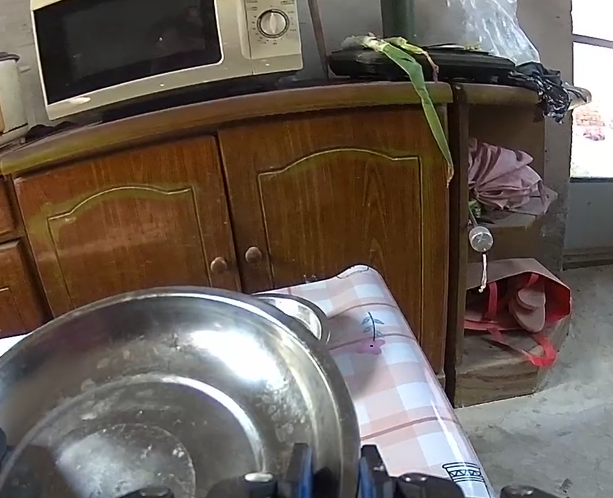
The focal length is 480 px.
how far away is the point at (587, 131) from the camera in this shot
[cm] 149.7 cm
distance camera the point at (102, 51)
[cm] 73.7 cm
Is the point at (220, 93) located more distant from the camera compared to the point at (598, 371)? nope
Could you estimate how far the point at (322, 181) is from the camera (cm)? 78.1 cm
